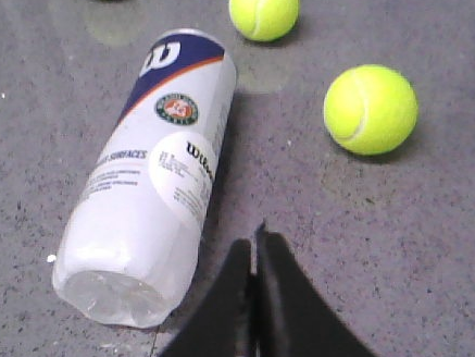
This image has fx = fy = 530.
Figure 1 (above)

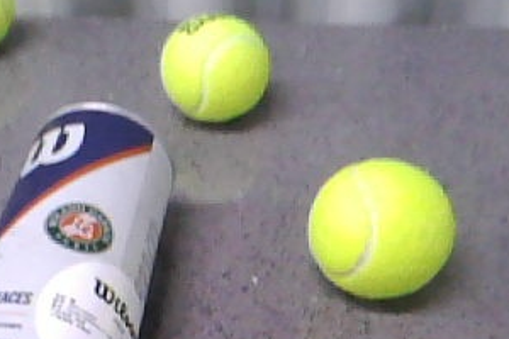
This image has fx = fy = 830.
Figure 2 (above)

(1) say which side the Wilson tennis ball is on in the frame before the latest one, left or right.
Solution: Right.
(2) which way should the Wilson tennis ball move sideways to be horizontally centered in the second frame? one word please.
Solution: Left.
